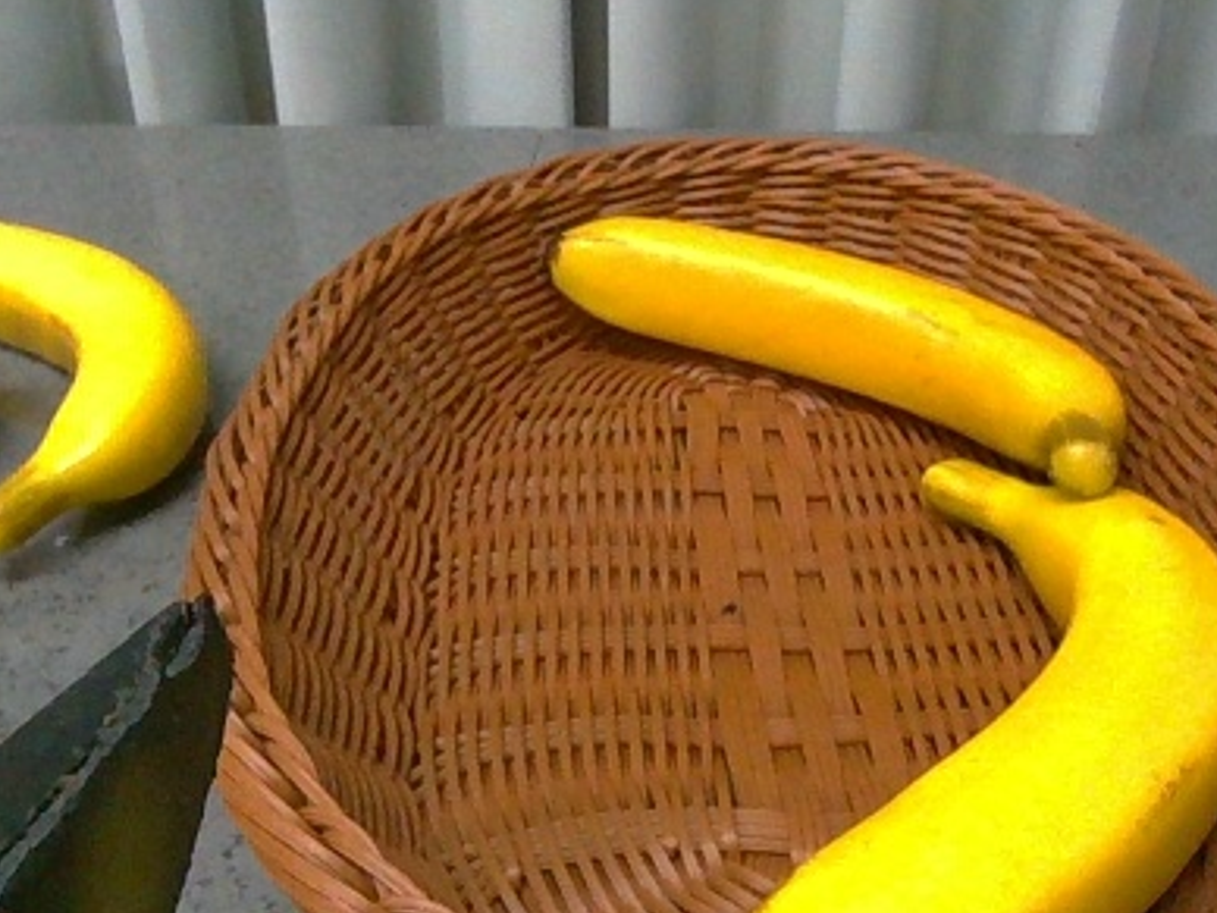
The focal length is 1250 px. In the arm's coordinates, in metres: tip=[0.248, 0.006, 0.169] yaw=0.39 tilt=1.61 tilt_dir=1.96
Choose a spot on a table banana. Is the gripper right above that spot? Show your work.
Table banana: at (889, 334)
Spot straight below the gripper: below the picture
Offset right in the picture ≈ 0.075 m
Offset up in the picture ≈ 0.246 m
Picture right, in the arm's axes = (cos(yaw), sin(yaw)) = (cos(0.39), sin(0.39)) = (0.925, 0.380)
Picture up, in the arm's axes = (-sin(yaw), cos(yaw)) = (-0.380, 0.925)
Move = offset right × picture right + offset up × picture up = 0.075 × (0.925, 0.380) + 0.246 × (-0.380, 0.925) = (-0.024, 0.256) m
New position = tip + move = (0.248, 0.006) + (-0.024, 0.256) = (0.224, 0.262) m
Distance to move = √((-0.024)² + 0.256²) = 0.257 m
Lined up (within 0.02 m)? 0.257 ≥ 0.02, so no
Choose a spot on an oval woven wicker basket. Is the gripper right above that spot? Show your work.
Oval woven wicker basket: at (603, 616)
Spot straight below the gripper: below the picture
Offset right in the picture ≈ -0.009 m
Offset up in the picture ≈ 0.166 m
Picture right, in the arm's axes = (cos(yaw), sin(yaw)) = (cos(0.39), sin(0.39)) = (0.925, 0.380)
Picture up, in the arm's axes = (-sin(yaw), cos(yaw)) = (-0.380, 0.925)
Move = offset right × picture right + offset up × picture up = -0.009 × (0.925, 0.380) + 0.166 × (-0.380, 0.925) = (-0.071, 0.150) m
New position = tip + move = (0.248, 0.006) + (-0.071, 0.150) = (0.177, 0.156) m
Distance to move = √((-0.071)² + 0.150²) = 0.166 m
Lined up (within 0.02 m)? 0.166 ≥ 0.02, so no
